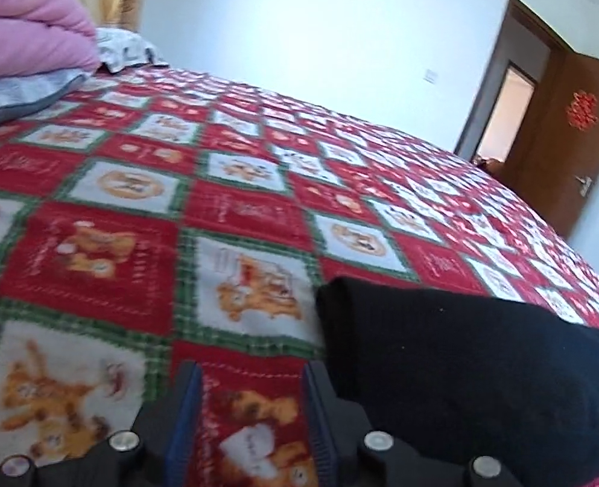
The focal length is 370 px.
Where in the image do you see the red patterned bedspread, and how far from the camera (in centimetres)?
(116, 252), 19.1 cm
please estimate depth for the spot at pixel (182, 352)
16.2 cm
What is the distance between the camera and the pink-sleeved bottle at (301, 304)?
not in the image
